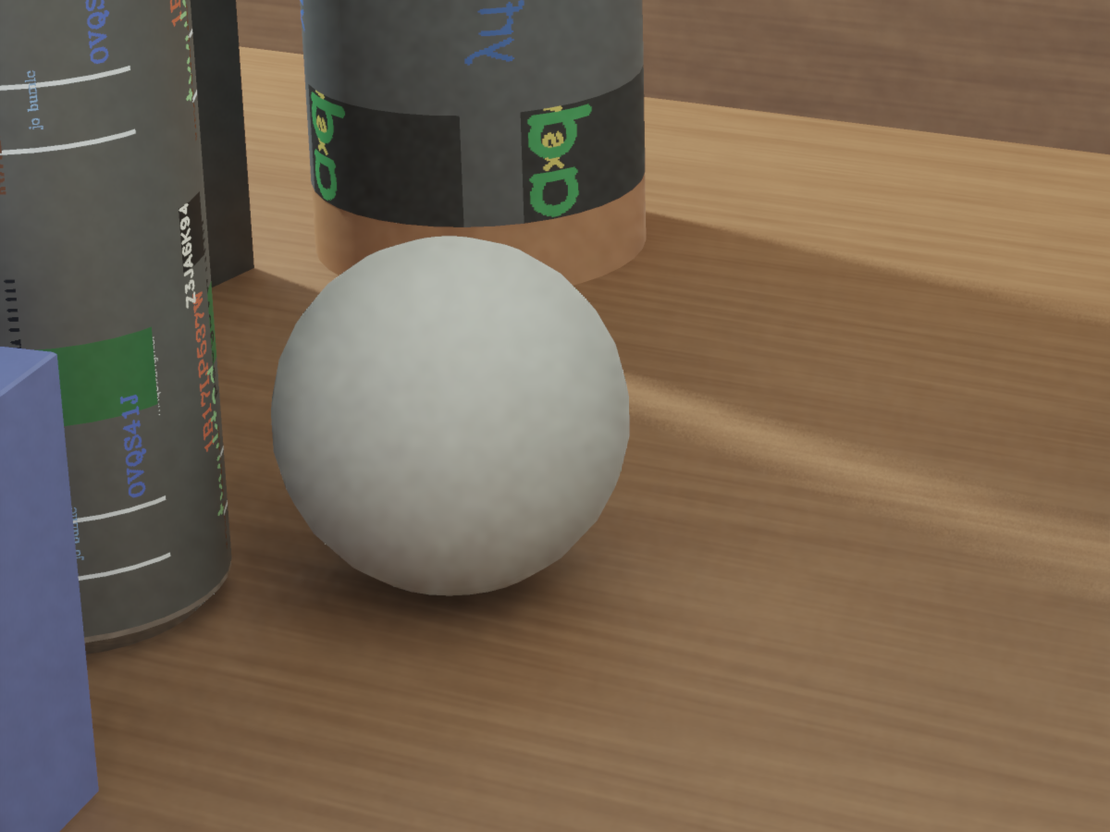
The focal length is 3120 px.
farther object (the spot at (151, 11) | the spot at (293, 316)): The spot at (293, 316).
farther object (the ball @ (450, 416) | the spot at (655, 54)): The spot at (655, 54).
farther object (the spot at (15, 199) | the spot at (596, 58)): The spot at (596, 58).
farther object (the spot at (838, 820) | the spot at (202, 42)): The spot at (202, 42).
point-to-point distance the ball @ (450, 416)–the spot at (202, 42): 17.7 cm.
